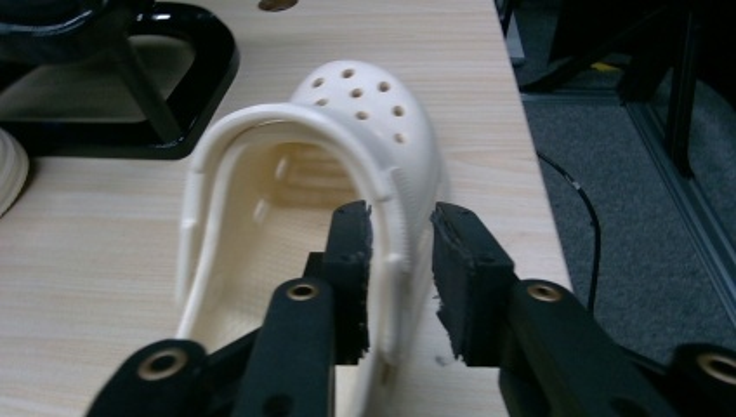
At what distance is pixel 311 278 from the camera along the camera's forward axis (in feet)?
0.243

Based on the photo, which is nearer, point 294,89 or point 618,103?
point 294,89

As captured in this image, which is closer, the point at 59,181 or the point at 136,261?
the point at 136,261

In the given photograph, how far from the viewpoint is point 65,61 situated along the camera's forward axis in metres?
0.214

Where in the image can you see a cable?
[594,223]

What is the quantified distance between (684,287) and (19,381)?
1.091 m

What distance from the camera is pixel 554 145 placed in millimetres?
1129

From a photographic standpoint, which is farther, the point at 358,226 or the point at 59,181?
the point at 59,181

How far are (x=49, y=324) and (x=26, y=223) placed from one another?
0.092m

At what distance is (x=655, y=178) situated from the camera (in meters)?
1.025

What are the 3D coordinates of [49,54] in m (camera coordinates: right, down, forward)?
(-0.178, -0.086, 0.210)

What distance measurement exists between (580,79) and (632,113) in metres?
0.224

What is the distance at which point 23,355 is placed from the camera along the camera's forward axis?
0.198 metres

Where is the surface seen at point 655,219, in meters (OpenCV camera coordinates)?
(0.727, 0.030, 0.945)

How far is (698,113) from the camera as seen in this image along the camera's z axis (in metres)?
1.163

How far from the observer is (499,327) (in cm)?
7.6

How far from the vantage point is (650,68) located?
1.149 meters
